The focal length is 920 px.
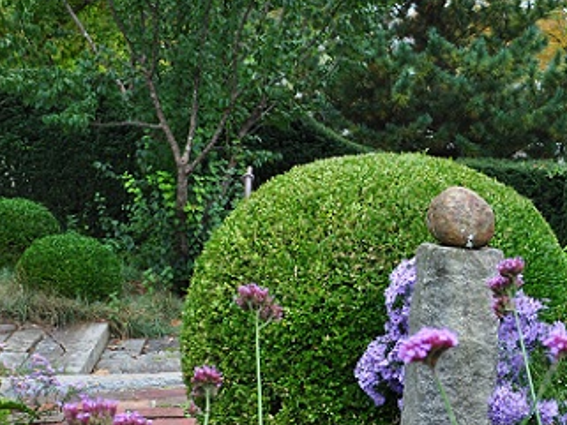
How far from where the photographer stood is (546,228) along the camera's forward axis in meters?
3.28

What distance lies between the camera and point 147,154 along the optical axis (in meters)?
9.09

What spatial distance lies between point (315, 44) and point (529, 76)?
3278 millimetres

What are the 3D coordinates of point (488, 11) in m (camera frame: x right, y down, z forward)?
(2.60, -2.55, 11.69)

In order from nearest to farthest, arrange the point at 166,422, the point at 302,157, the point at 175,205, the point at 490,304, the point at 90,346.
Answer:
the point at 490,304 < the point at 166,422 < the point at 90,346 < the point at 175,205 < the point at 302,157

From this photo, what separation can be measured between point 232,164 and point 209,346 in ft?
19.1

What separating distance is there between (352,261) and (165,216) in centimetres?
589

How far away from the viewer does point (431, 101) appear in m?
10.9

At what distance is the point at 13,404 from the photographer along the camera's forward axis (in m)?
4.48

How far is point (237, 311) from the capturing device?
10.4 feet

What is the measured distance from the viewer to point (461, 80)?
10426 millimetres

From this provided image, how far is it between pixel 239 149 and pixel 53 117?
173 cm

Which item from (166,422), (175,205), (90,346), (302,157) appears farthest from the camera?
(302,157)

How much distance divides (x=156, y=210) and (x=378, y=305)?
19.9 ft

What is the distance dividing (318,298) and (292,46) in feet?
18.2

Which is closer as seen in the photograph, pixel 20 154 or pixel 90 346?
pixel 90 346

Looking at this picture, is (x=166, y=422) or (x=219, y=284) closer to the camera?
(x=219, y=284)

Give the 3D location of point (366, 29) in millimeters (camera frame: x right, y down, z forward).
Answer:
(779, -1703, 8688)

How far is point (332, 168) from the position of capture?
347 cm

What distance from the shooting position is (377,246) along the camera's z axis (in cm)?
306

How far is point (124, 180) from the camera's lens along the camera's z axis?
1016 centimetres

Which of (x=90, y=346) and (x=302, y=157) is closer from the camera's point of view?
(x=90, y=346)

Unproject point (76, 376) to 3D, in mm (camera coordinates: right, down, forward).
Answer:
(-1242, 996, 5678)
